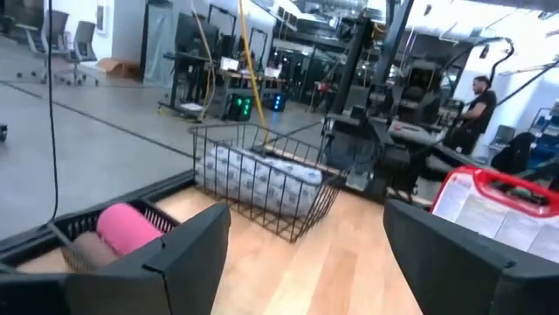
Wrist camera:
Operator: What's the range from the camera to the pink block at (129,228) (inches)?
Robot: roughly 11.9 in
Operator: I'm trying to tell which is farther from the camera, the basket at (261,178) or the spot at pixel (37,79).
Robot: the spot at pixel (37,79)
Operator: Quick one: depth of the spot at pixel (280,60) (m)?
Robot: roughly 5.280 m
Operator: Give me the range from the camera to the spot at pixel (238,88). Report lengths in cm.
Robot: roughly 509.8 cm
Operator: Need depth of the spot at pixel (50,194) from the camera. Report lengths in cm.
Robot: roughly 176.9 cm
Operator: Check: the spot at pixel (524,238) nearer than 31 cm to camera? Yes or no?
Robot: no
